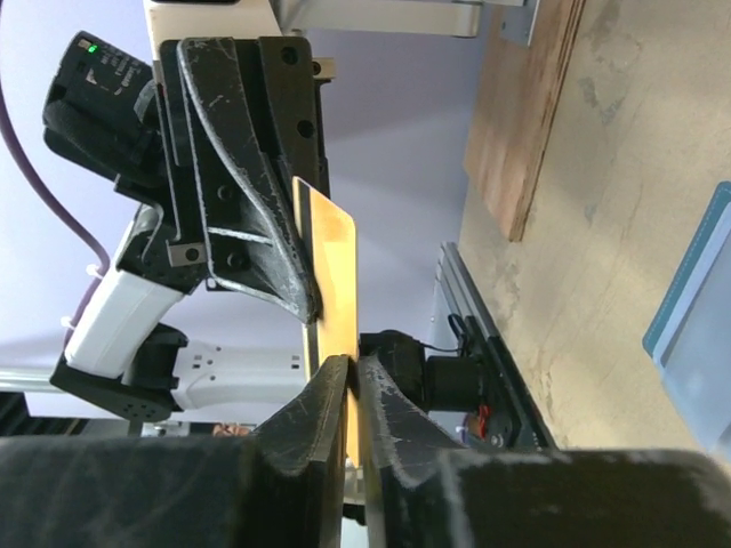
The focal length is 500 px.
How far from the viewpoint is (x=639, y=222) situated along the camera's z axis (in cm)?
30.7

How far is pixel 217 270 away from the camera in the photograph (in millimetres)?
217

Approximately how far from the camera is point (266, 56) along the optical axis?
0.662ft

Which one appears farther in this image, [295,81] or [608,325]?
[608,325]

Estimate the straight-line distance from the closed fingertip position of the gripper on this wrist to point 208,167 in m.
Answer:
0.114

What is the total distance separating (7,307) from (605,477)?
0.994 meters

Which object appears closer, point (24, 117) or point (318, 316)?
point (318, 316)

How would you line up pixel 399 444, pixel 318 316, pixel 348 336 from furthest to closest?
pixel 318 316 → pixel 348 336 → pixel 399 444

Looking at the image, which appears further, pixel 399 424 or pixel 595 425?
pixel 595 425

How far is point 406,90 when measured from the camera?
0.688 metres

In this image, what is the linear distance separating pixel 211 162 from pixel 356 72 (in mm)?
521

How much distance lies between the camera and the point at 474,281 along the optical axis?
65.4 centimetres

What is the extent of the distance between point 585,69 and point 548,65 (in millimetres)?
45

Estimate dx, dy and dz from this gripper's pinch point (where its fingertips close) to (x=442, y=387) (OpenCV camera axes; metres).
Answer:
(0.087, 0.095, 0.389)

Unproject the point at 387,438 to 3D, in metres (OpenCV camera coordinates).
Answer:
(0.004, 0.027, 0.080)

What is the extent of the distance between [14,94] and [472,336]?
0.684 metres

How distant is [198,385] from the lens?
1.635ft

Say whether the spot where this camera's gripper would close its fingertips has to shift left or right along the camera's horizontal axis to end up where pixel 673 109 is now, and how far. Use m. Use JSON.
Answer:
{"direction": "right", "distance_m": 0.177}

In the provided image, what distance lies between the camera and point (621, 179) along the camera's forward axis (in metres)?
0.328

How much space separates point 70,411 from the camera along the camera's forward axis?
2.839ft

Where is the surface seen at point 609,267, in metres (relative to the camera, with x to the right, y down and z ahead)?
(0.165, -0.004, 0.337)

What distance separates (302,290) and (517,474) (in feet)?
0.442

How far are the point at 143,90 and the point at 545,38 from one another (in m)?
0.336

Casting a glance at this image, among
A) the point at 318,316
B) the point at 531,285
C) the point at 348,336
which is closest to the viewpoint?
the point at 348,336

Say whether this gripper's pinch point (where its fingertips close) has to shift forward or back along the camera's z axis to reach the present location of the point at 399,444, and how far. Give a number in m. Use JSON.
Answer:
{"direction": "back", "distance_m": 0.071}

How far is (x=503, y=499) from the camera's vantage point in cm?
3.1

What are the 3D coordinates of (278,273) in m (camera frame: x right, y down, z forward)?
(-0.033, 0.000, 0.185)
